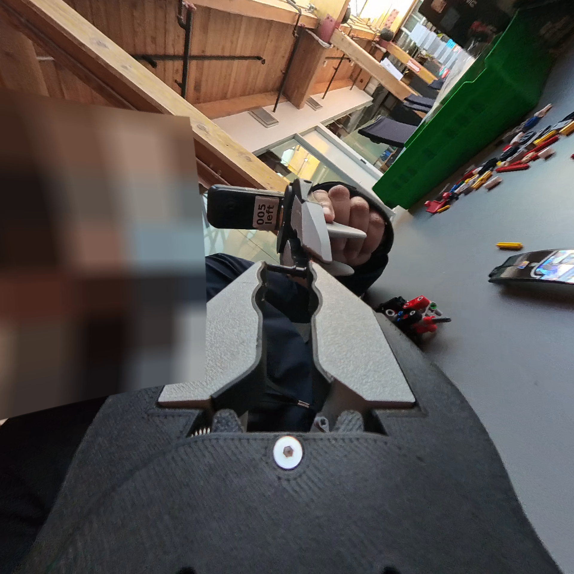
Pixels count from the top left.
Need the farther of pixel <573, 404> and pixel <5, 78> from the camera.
Pixel <5, 78>.
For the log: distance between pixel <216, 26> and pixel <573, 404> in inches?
176.8 inches.
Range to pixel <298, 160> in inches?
190.9 inches.
